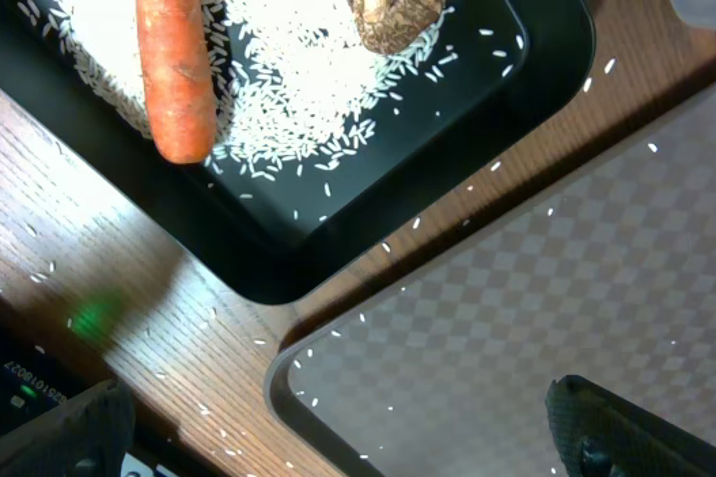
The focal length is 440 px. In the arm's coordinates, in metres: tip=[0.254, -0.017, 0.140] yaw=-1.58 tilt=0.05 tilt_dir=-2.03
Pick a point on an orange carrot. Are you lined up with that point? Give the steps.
Orange carrot: at (177, 69)
Where the gripper would land: (328, 179)
Gap right in the image ~ -0.061 m
Gap up in the image ~ 0.055 m
Image right, in the arm's axes = (cos(yaw), sin(yaw)) = (cos(-1.58), sin(-1.58)) = (-0.009, -1.000)
Image up, in the arm's axes = (-sin(yaw), cos(yaw)) = (1.000, -0.009)
Move = gap right * image right + gap up * image up = -0.061 * (-0.009, -1.000) + 0.055 * (1.000, -0.009) = (0.056, 0.061) m
Goal = tip + move = (0.254, -0.017) + (0.056, 0.061) = (0.310, 0.044) m
Distance to move = sqrt(0.056**2 + 0.061**2) = 0.083 m
Lined up (within 0.02 m)? 0.083 >= 0.02, so no
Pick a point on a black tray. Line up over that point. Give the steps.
Black tray: at (273, 253)
Where the gripper would land: (328, 179)
Gap right in the image ~ -0.031 m
Gap up in the image ~ -0.041 m
Image right, in the arm's axes = (cos(yaw), sin(yaw)) = (cos(-1.58), sin(-1.58)) = (-0.009, -1.000)
Image up, in the arm's axes = (-sin(yaw), cos(yaw)) = (1.000, -0.009)
Move = gap right * image right + gap up * image up = -0.031 * (-0.009, -1.000) + (-0.041) * (1.000, -0.009) = (-0.041, 0.031) m
Goal = tip + move = (0.254, -0.017) + (-0.041, 0.031) = (0.213, 0.014) m
Distance to move = sqrt((-0.041)**2 + 0.031**2) = 0.051 m
Already lined up (within 0.02 m)? 0.051 >= 0.02, so no
